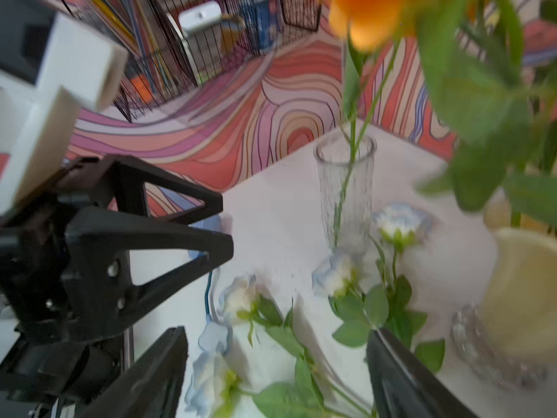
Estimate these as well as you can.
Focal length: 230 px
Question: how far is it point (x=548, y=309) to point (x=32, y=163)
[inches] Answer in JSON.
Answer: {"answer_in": 13}

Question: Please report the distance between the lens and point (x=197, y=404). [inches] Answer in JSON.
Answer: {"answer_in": 11}

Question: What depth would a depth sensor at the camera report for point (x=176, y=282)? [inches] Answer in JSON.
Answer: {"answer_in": 5}

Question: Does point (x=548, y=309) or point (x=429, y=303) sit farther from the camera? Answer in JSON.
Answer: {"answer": "point (x=429, y=303)"}

